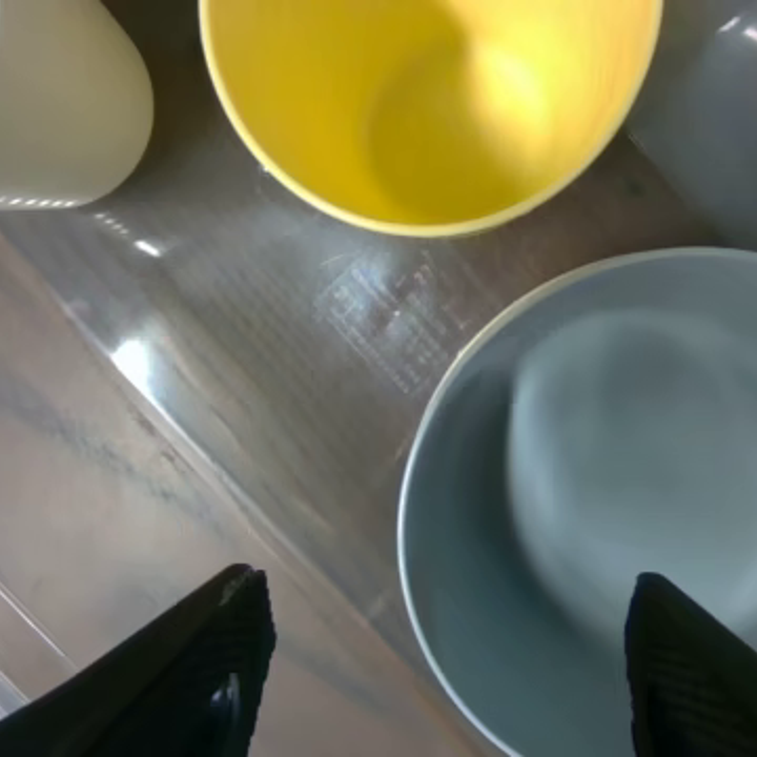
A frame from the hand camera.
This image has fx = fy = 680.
1. You're looking through the wrist camera. How would you move to aim straight at the yellow cup near [425, 108]? Measure in mm.
Left: 5mm / up: 60mm
2. Determine if the bowl near [694, 427] is positioned left of the end effector.
No
3. Is the yellow cup near [425, 108] still farther away than 300mm along the line the tool tip is pointing?
No
4. how far do I still have to push forward to be even with the bowl near [694, 427]
Measure in mm.
Roughly 110mm
